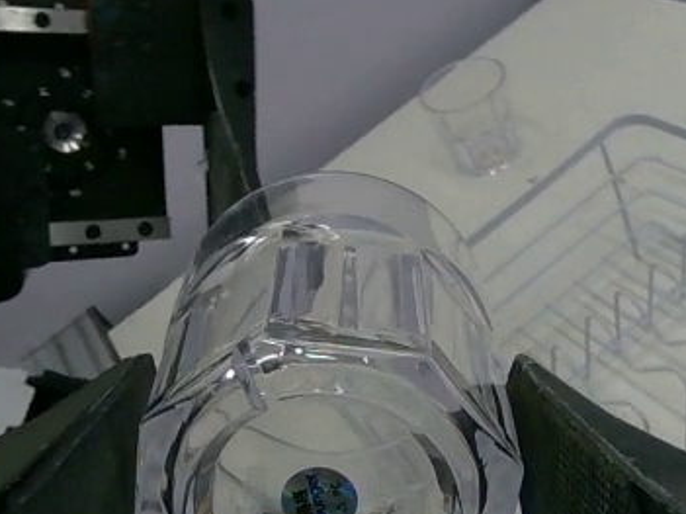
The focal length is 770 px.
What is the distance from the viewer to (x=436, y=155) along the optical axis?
812 mm

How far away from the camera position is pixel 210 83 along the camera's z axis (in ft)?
0.91

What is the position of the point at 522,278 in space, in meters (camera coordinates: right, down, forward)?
(0.151, 0.018, 0.647)

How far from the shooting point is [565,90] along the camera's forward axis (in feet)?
2.61

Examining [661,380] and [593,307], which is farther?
[593,307]

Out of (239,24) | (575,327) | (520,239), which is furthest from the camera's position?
(520,239)

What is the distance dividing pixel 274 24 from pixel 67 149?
58.0 centimetres

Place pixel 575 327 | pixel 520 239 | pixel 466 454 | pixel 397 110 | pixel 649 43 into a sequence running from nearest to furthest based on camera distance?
pixel 466 454 → pixel 575 327 → pixel 520 239 → pixel 649 43 → pixel 397 110

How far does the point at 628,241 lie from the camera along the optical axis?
628 millimetres

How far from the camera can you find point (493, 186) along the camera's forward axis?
741mm

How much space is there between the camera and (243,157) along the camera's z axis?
0.26m

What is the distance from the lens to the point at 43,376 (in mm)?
545

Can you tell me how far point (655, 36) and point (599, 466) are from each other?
803 mm

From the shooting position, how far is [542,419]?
0.399 feet

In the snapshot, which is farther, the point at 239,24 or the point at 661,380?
the point at 661,380

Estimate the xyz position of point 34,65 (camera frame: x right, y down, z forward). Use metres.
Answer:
(-0.113, -0.070, 0.278)

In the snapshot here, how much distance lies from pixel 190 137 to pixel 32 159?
1.891 feet

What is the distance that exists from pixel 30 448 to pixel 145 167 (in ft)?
0.69

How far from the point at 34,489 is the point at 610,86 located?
2.540 feet

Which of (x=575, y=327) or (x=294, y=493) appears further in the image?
(x=575, y=327)

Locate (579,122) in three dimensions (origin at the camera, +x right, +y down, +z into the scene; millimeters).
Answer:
(231, -132, 752)

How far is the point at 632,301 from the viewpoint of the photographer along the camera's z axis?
0.59 metres

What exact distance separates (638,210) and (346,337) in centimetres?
58.3
